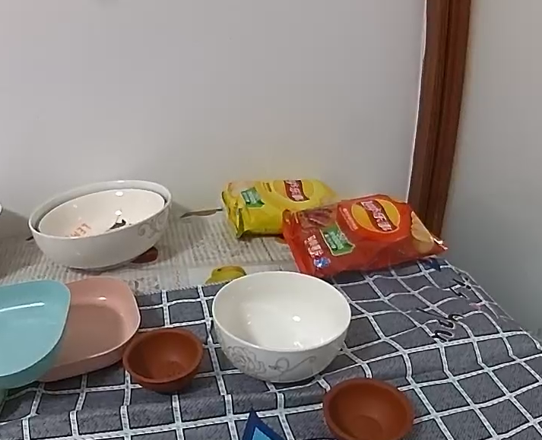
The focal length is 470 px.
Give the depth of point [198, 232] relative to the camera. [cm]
68 centimetres or so.
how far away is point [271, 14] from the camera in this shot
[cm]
About 68 centimetres.
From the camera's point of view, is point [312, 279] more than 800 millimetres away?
no
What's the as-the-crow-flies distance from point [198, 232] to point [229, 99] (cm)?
~21 centimetres
